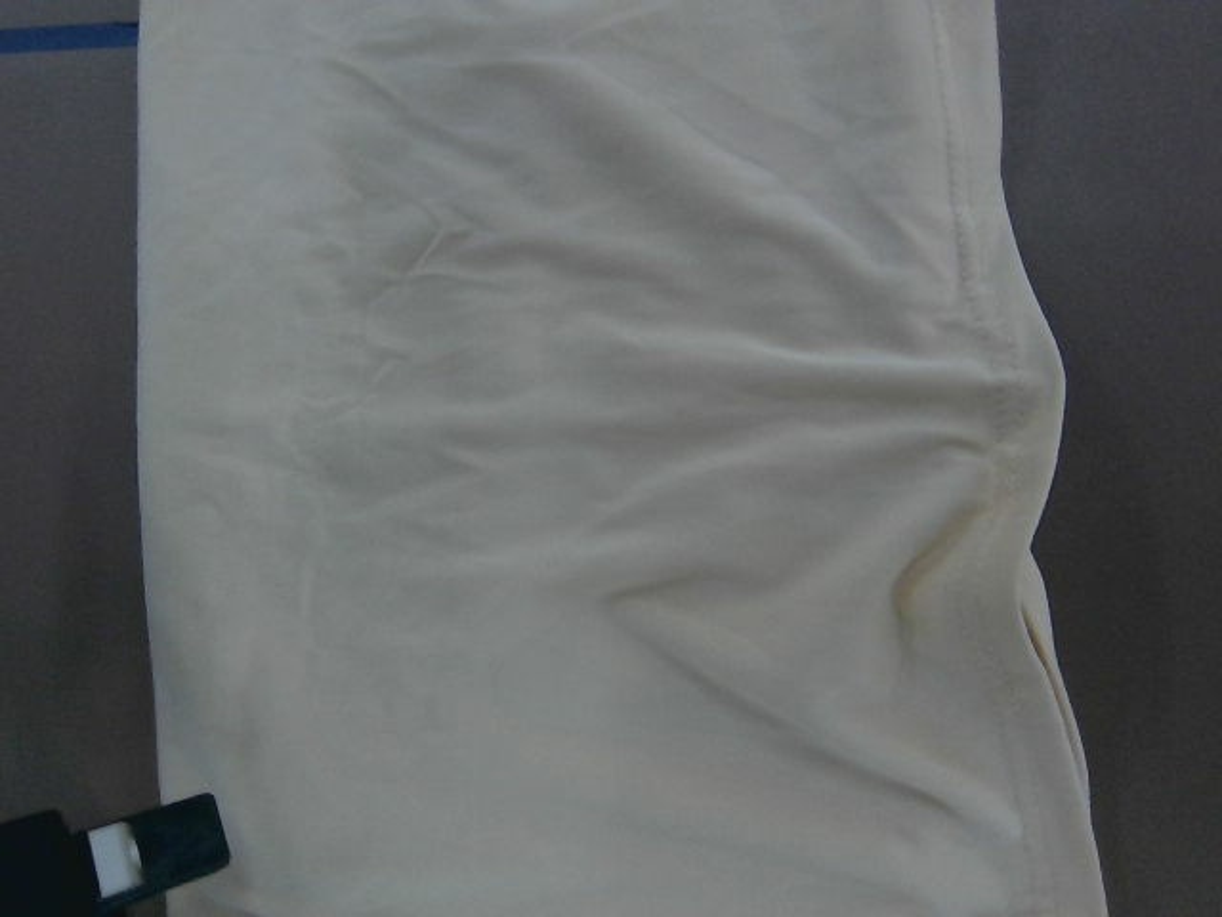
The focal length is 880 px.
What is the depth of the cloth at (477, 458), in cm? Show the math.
Real size ≈ 29.0 cm
Opposite edges: (142, 458), (1053, 458)
Size in pixels = 1053 - 142 = 911 px
Distance = focal length · real size / size in pixels = 880 · 29.0 / 911 = 28.0 cm
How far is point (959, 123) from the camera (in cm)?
27.2
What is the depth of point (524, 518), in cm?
28.9
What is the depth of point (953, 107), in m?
0.27
